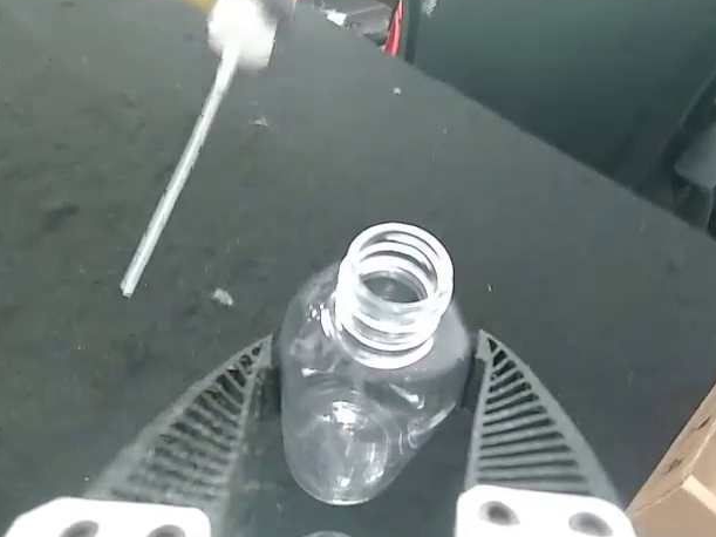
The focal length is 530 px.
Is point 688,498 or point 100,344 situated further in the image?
point 100,344

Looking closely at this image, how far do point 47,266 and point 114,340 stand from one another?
0.202ft

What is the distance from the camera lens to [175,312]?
10.99 inches

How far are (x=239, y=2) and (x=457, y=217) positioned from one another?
0.705 feet

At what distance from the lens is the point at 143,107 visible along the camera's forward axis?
38.1 cm

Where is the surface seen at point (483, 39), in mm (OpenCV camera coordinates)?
(160, -293, 682)

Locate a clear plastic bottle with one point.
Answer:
[394,294]

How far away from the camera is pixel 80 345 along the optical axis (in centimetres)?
25.9

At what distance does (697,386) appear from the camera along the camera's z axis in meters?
0.31

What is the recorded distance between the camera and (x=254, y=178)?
0.35 metres

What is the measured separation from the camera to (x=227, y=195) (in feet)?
1.10

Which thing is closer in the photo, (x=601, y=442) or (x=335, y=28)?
(x=601, y=442)

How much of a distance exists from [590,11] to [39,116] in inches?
21.98

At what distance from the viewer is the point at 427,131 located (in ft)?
1.37

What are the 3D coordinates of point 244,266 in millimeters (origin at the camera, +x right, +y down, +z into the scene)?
(-65, -1, 304)

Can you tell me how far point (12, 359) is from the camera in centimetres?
24.9

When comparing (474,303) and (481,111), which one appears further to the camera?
(481,111)

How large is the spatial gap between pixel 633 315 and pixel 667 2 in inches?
15.93
